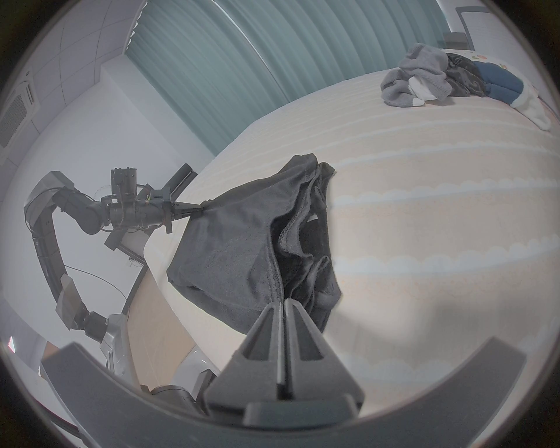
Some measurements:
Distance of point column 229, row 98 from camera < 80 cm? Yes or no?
no
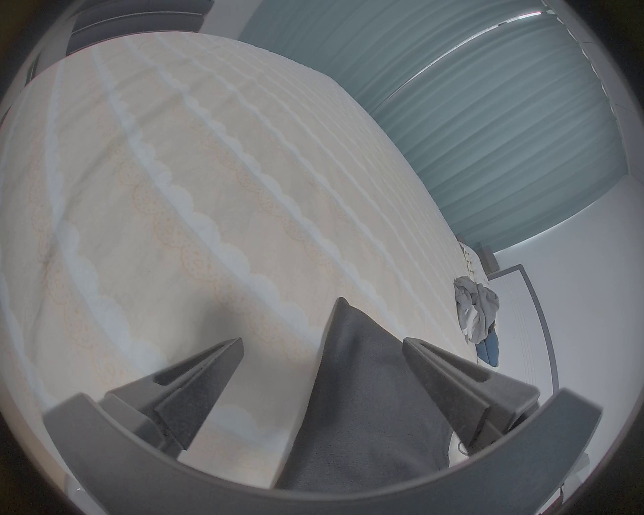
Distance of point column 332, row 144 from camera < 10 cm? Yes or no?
no
